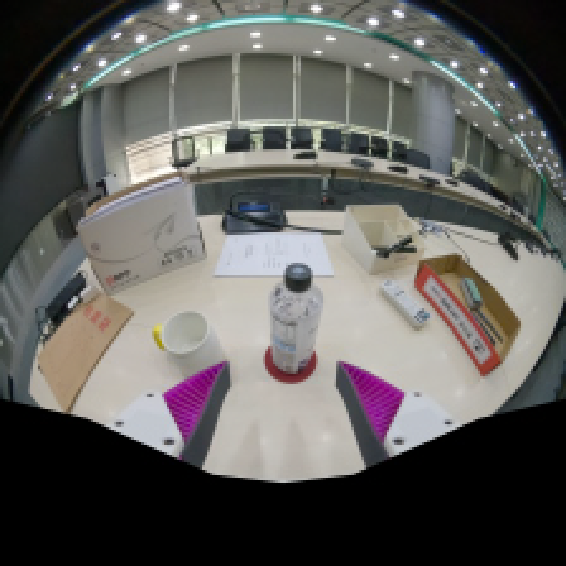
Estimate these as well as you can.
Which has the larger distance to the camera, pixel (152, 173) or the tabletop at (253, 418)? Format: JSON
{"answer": "pixel (152, 173)"}

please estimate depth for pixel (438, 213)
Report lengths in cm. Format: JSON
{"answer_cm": 195.5}

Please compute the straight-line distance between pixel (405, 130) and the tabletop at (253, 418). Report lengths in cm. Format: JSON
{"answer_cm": 706.5}

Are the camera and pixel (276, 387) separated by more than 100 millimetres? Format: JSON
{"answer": true}

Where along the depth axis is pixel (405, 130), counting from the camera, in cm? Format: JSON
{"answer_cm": 440.0}

